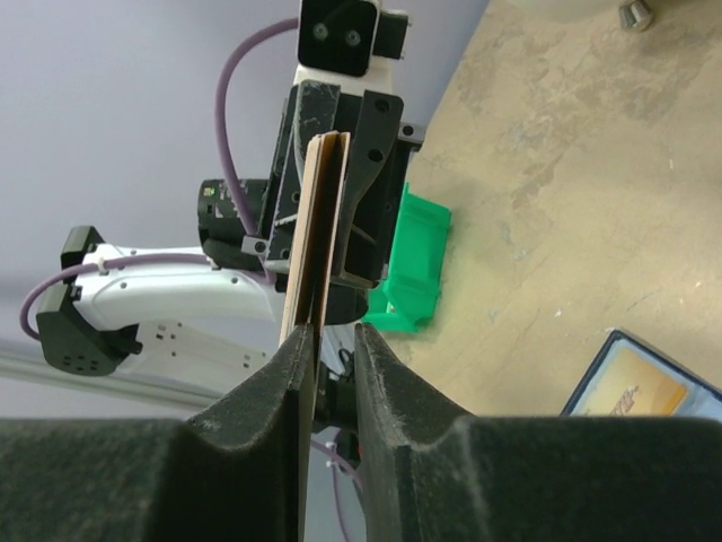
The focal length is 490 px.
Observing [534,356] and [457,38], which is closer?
[534,356]

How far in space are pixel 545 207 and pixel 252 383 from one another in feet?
1.549

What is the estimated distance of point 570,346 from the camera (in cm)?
43.5

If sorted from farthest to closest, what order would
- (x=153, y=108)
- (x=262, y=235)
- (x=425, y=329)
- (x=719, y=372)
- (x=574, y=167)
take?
1. (x=153, y=108)
2. (x=425, y=329)
3. (x=574, y=167)
4. (x=719, y=372)
5. (x=262, y=235)

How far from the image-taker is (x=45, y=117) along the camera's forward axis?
0.659 meters

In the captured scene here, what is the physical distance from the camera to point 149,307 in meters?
0.404

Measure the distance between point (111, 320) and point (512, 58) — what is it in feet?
1.833

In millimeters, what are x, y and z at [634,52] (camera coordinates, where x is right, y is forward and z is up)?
(253, 465, 202)

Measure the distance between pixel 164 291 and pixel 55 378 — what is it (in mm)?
577

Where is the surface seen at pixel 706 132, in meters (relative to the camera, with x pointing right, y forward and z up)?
(0.263, 0.383, 0.105)

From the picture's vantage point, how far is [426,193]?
722 millimetres

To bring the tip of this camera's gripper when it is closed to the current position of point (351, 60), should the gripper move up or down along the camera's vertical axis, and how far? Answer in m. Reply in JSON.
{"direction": "up", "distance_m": 0.135}

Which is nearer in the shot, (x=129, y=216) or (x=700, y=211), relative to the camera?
(x=700, y=211)

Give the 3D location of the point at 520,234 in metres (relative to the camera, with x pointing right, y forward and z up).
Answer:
(0.169, 0.530, 0.039)

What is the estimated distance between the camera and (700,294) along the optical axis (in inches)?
13.90

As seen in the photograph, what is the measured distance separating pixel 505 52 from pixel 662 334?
1.420 feet

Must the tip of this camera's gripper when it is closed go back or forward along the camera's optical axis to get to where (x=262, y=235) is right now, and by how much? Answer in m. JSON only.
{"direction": "forward", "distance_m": 0.119}

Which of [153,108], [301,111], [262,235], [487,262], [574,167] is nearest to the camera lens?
[301,111]

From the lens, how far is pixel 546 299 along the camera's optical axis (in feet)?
1.553

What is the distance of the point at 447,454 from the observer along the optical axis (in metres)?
0.039

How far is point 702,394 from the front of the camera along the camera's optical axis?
324mm

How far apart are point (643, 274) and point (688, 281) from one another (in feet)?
0.115

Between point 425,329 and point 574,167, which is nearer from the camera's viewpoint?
point 574,167

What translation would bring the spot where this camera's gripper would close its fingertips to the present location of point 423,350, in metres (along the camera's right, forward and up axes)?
(0.086, 0.472, -0.083)

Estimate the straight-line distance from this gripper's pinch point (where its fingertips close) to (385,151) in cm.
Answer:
12.0

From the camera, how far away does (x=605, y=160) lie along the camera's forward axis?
45.8 cm

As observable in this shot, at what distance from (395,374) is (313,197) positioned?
0.240 feet
